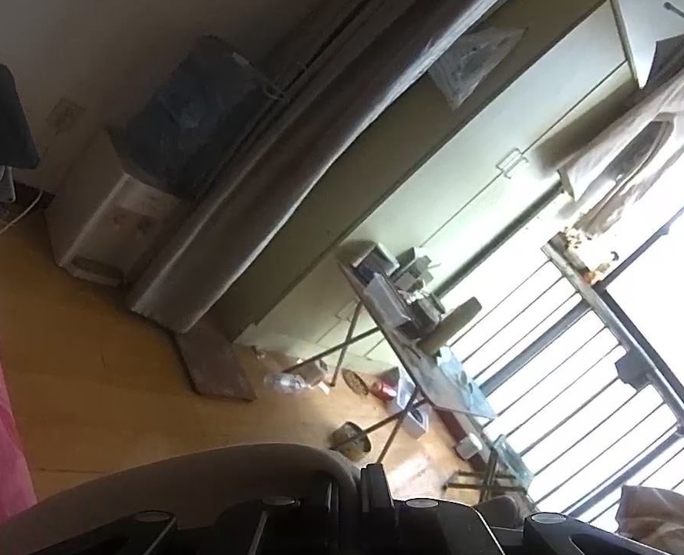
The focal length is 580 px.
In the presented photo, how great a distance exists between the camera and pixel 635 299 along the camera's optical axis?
2.595 metres

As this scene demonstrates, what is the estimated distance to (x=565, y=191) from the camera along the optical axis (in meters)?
2.135

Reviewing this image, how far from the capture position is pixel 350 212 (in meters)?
1.720

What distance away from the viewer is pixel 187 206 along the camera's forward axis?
60.71 inches

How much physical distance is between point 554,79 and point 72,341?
1.616m

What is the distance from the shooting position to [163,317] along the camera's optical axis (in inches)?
65.26

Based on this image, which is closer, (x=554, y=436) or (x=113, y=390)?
(x=113, y=390)

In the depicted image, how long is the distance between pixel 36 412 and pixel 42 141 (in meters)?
0.786

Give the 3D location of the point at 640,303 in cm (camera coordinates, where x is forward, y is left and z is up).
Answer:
(258.2, -146.2, -9.8)

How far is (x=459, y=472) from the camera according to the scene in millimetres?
2497

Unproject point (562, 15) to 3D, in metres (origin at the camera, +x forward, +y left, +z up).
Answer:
(1.587, -0.675, 0.835)

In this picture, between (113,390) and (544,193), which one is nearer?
(113,390)

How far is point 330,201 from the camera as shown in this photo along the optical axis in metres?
1.736

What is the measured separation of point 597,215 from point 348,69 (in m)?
1.398

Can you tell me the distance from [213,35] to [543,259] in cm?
189.4

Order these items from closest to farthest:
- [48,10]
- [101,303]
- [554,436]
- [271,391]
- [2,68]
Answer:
[2,68]
[48,10]
[101,303]
[271,391]
[554,436]

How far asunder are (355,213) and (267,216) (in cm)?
31.3

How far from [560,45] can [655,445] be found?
73.62 inches

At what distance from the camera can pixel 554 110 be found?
183.1 cm

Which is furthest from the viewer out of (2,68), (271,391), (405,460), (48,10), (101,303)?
(405,460)

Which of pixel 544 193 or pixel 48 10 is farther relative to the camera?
pixel 544 193

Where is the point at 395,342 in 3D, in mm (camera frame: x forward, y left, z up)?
(1642, -151, -184)

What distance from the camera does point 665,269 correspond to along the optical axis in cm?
253.6
